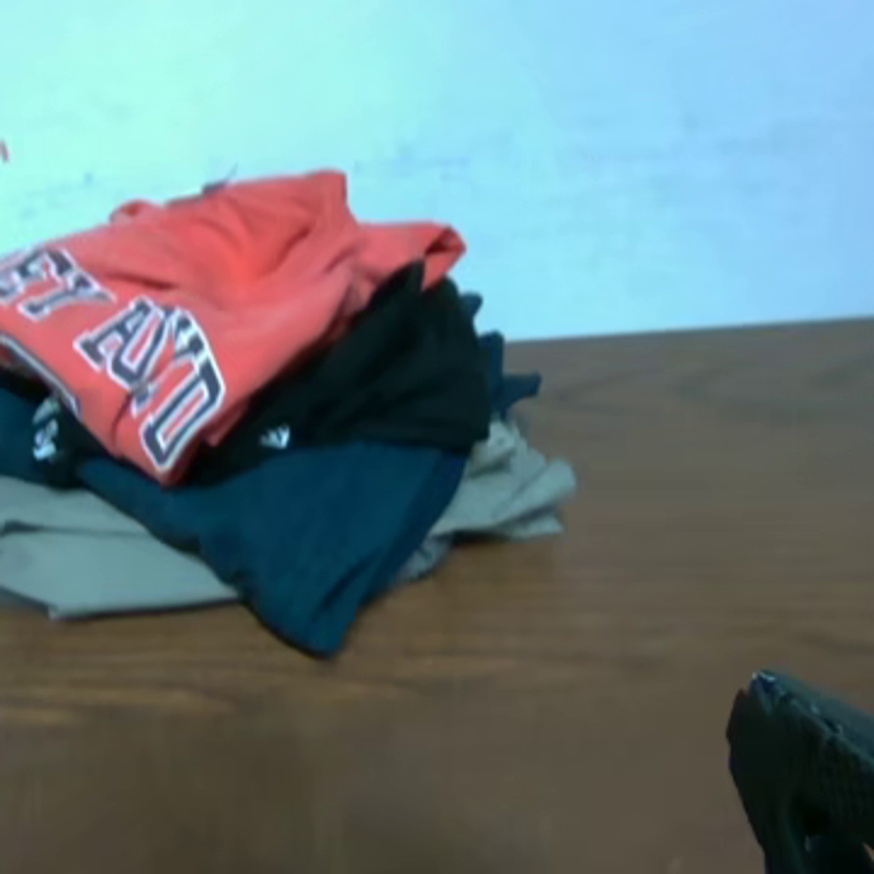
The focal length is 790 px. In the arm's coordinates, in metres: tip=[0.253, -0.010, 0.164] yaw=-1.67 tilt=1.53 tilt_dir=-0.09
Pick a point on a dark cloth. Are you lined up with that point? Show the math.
Dark cloth: pixel (309, 530)
Spot straight below the gripper: below the picture
Gap right in the picture ≈ -0.024 m
Gap up in the picture ≈ 0.204 m
Picture right, in the arm's axes = (cos(yaw), sin(yaw)) = (cos(-1.67), sin(-1.67)) = (-0.099, -0.995)
Picture up, in the arm's axes = (-sin(yaw), cos(yaw)) = (0.995, -0.099)
Move = gap right · picture right + gap up · picture up = -0.024 · (-0.099, -0.995) + 0.204 · (0.995, -0.099) = (0.205, 0.004) m
New position = tip + move = (0.253, -0.010) + (0.205, 0.004) = (0.458, -0.006) m
Distance to move = √(0.205² + 0.004²) = 0.205 m
Lined up (within 0.02 m)? 0.205 ≥ 0.02, so no
